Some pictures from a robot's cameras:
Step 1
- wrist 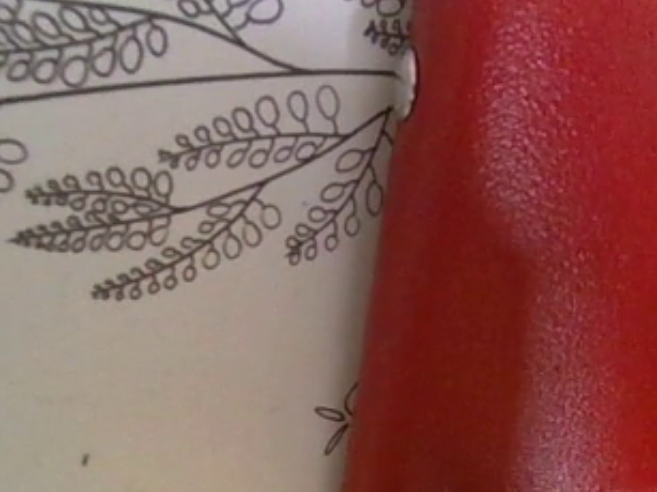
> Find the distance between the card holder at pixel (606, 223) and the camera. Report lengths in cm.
approx. 8.2 cm
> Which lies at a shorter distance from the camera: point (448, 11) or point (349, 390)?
point (448, 11)
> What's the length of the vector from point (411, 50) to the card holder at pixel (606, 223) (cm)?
approx. 2.6 cm
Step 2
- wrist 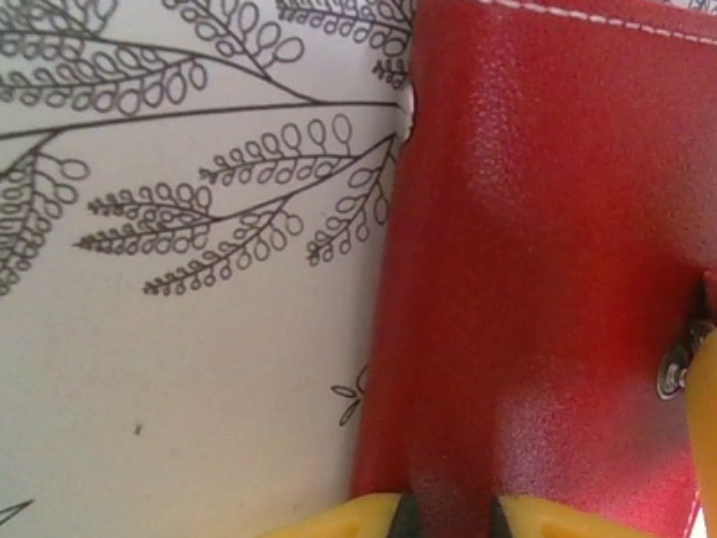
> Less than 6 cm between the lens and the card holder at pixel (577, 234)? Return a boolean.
false
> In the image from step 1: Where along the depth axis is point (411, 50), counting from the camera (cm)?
approx. 7.6 cm
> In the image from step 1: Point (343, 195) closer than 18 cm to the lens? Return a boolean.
true
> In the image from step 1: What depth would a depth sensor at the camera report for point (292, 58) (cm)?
approx. 7.7 cm
